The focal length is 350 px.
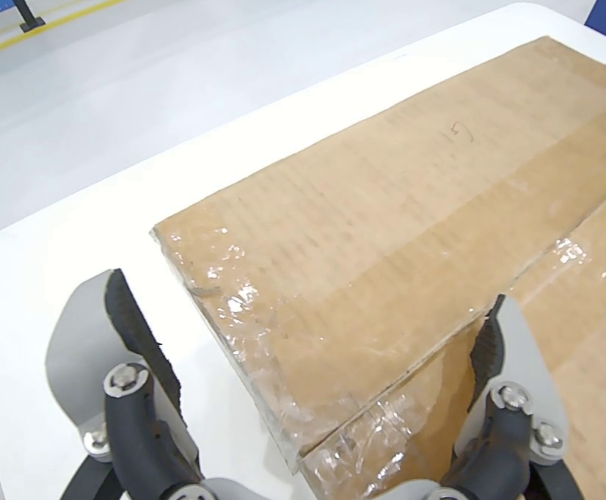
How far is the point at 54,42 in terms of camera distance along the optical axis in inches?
79.21

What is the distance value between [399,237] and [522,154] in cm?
9.6

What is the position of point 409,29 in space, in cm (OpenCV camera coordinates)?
(58.0, -121.0, 197.4)

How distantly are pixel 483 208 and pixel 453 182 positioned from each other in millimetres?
21

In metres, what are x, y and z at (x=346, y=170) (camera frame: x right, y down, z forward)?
(0.023, -0.041, 0.185)

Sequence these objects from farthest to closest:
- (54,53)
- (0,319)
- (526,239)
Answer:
(54,53) → (0,319) → (526,239)

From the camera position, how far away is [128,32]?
6.659 feet

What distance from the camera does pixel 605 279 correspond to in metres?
0.143

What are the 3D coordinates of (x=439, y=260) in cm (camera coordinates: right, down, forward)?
(6.0, 0.4, 15.3)

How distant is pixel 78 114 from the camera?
1.621m

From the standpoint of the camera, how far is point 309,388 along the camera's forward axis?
11.9 centimetres

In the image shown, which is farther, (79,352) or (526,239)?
(526,239)

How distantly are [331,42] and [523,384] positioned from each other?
2143 mm

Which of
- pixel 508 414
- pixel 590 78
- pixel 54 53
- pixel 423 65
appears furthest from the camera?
pixel 54 53

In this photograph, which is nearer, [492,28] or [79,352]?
[79,352]

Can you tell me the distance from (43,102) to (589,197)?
2147 millimetres

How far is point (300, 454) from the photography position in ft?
0.346

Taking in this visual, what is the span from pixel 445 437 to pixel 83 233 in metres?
0.385

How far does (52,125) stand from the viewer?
62.44 inches

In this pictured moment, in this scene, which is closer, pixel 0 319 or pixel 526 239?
pixel 526 239

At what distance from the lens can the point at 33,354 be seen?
0.293m

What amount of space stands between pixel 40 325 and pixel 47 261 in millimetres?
71

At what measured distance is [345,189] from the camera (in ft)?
0.583
